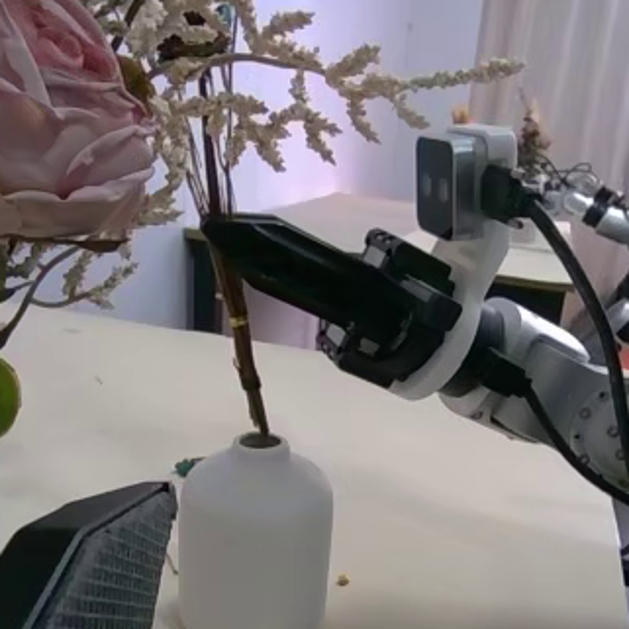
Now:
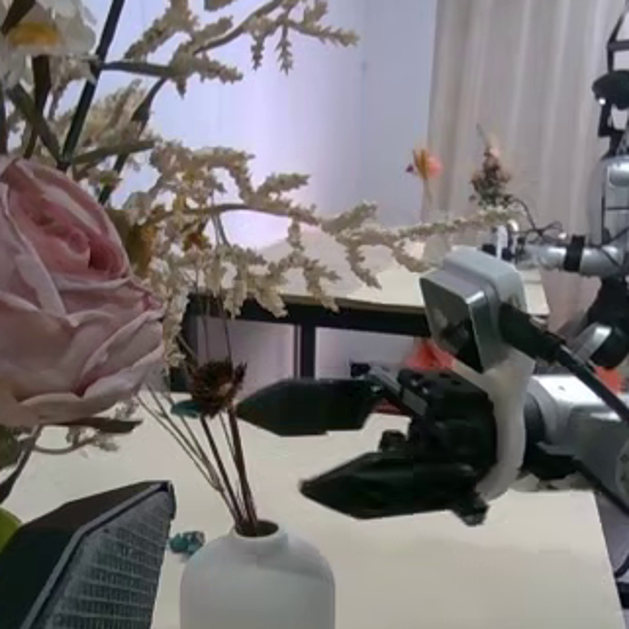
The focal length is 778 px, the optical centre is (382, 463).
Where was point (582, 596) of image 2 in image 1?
[586, 543]
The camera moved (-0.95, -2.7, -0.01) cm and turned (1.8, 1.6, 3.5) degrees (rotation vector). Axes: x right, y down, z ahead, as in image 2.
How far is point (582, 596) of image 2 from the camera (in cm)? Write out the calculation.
Match in image 1: (586, 543)
Lens distortion: small
Corrected for the turn = (586, 543) rotated by (-1.8, -1.6, -3.5) degrees = (569, 555)
Shift in y = 555 - 596 = -41 px
Pixels from centre = 555 - 463 = 92 px
Depth = (focal length × move down - pixels from centre × move ahead) / shift = (778 × (-2.7) - 92 × (-0.01)) / (-41) = (-2100.6 - (-0.92)) / (-41) = -2099.68 / (-41) = 51.2 cm
